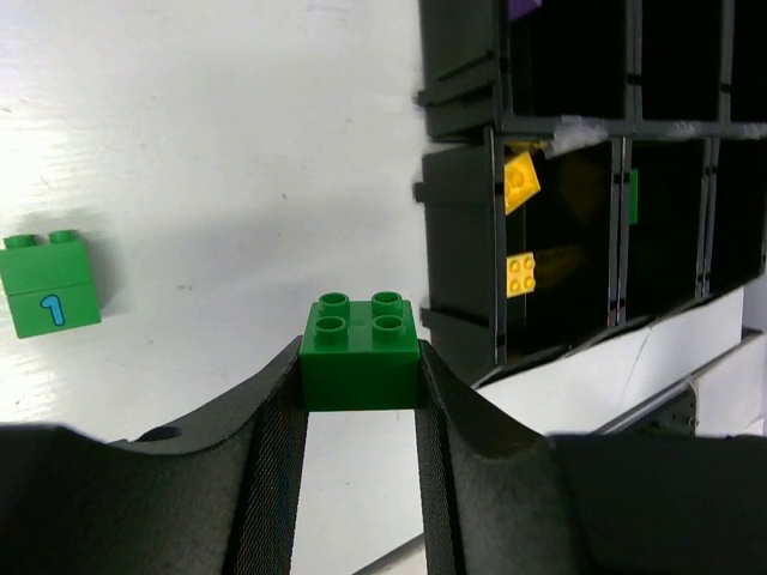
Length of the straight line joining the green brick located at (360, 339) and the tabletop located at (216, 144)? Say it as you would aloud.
Seven inches.

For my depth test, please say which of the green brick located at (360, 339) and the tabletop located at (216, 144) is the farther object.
The tabletop.

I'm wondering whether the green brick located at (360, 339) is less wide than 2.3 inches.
Yes.

